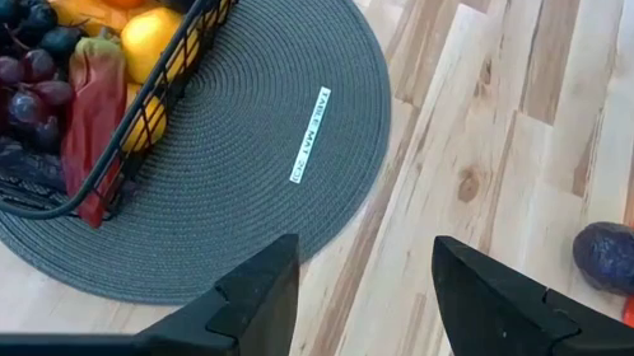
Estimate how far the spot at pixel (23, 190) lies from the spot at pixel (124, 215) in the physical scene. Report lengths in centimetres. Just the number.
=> 6.7
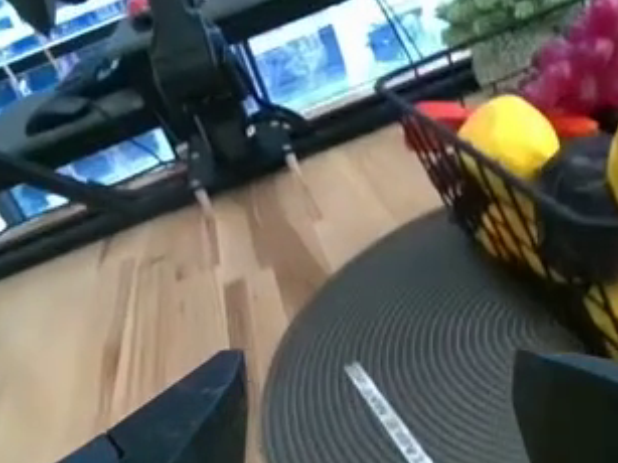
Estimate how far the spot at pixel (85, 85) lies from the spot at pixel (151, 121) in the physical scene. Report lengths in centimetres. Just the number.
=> 17.5
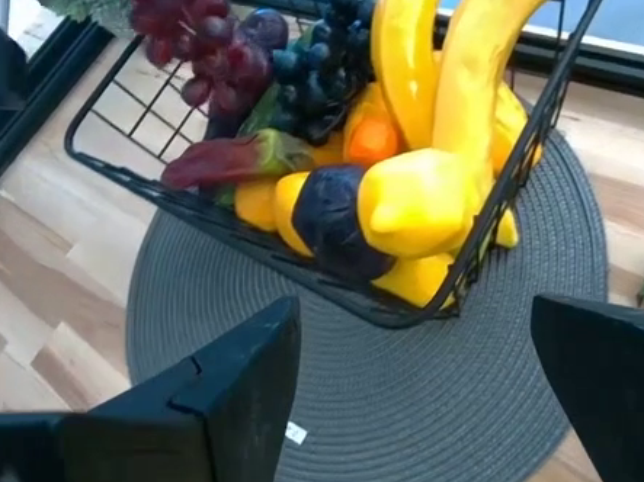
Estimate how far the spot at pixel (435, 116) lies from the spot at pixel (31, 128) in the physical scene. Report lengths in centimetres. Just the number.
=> 52.2
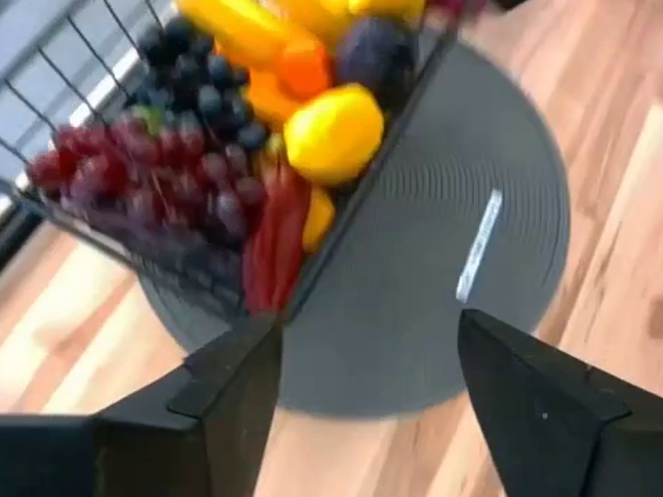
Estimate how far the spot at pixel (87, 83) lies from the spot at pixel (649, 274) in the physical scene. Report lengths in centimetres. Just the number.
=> 50.2
